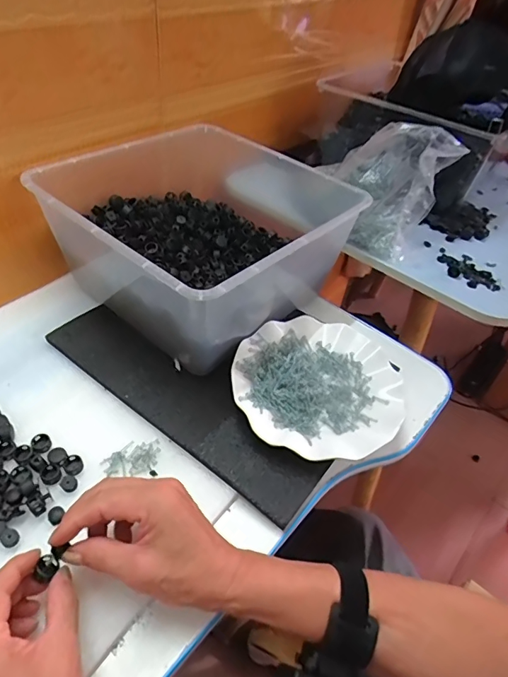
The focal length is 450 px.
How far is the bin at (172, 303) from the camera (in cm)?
58.5
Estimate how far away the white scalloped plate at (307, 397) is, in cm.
49.2
